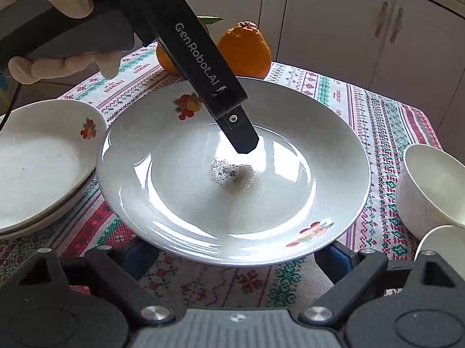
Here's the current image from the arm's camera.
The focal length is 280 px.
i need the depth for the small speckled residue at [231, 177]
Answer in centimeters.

17.6 cm.

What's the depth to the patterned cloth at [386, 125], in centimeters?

36.6 cm.

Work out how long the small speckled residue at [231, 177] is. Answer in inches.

1.1 in.

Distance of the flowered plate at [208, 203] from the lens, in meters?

0.162 m.

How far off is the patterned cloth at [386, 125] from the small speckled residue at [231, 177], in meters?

0.303 m.

